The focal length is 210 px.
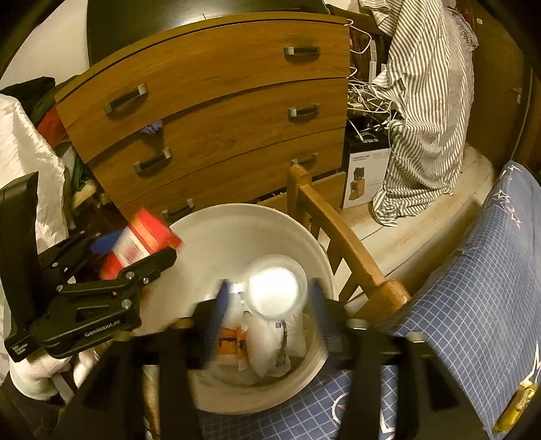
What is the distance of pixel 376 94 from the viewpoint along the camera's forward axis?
635mm

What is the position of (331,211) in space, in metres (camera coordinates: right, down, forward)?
(0.080, -0.025, 0.259)

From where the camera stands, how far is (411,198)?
0.85m

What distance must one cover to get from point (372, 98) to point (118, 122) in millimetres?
858

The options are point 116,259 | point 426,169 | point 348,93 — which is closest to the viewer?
point 116,259

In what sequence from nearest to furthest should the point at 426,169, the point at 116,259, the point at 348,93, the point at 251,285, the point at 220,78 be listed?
the point at 251,285 < the point at 116,259 < the point at 220,78 < the point at 348,93 < the point at 426,169

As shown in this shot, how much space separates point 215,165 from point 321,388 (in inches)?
20.64

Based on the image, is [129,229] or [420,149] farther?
[420,149]

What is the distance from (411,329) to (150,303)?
0.31m

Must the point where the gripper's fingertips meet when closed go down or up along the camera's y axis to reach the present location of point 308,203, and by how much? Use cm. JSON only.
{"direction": "up", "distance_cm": 7.5}

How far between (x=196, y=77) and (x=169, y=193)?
12.19 inches

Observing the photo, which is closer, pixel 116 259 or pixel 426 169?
pixel 116 259

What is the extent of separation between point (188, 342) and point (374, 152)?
833 mm

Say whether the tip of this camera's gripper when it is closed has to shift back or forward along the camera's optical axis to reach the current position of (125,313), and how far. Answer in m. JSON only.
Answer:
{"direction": "back", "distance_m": 0.039}

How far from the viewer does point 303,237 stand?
0.748 ft

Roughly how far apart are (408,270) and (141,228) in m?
0.88

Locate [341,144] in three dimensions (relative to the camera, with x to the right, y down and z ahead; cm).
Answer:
(25.0, -30.0, 64.4)

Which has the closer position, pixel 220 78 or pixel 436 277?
pixel 436 277

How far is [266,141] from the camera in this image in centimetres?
53.2

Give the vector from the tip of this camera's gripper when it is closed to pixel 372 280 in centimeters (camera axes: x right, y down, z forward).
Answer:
(10.5, 1.3, 6.4)

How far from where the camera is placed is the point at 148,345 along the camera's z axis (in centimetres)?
6.5

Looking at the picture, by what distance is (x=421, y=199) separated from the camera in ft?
2.79

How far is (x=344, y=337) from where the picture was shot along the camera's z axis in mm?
72

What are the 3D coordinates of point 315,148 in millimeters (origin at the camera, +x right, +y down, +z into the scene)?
(148, -263, 615)

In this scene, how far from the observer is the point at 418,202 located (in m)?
0.85

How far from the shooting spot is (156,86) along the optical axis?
301mm

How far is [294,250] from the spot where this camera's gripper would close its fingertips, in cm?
12.5
